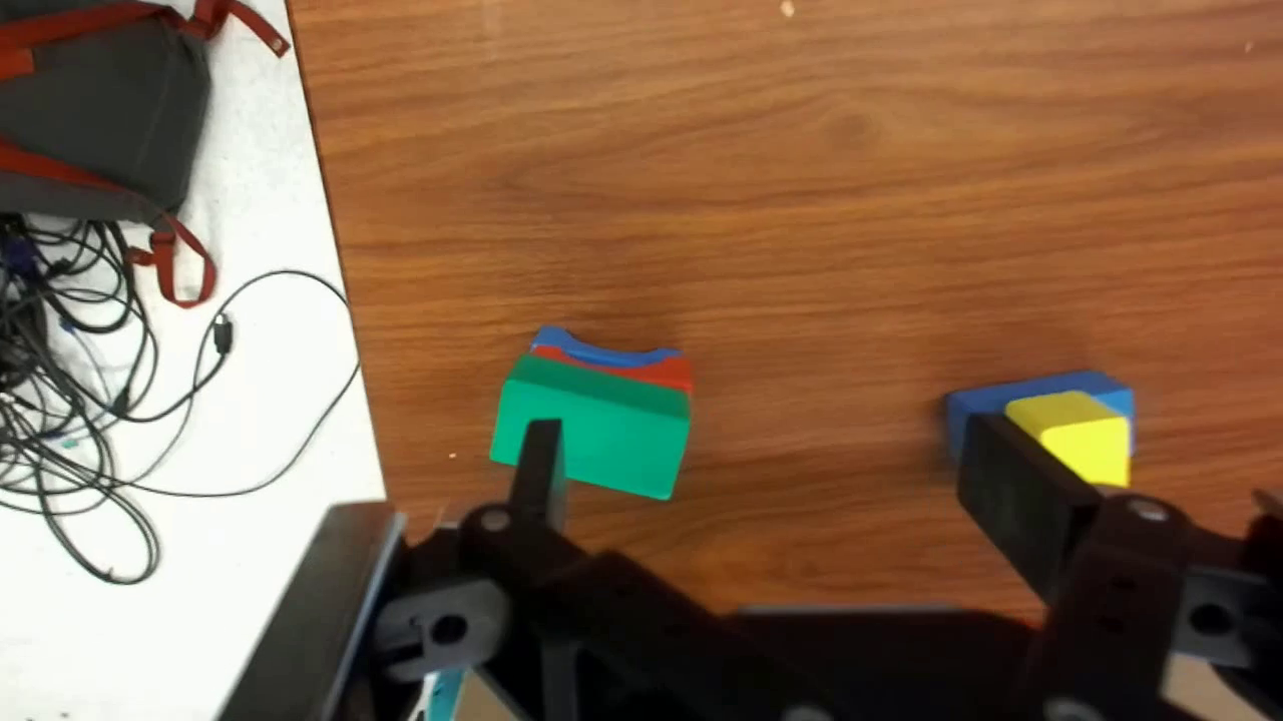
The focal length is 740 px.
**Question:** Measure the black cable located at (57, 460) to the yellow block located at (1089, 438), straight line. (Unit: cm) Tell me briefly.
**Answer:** Somewhere around 135.5cm.

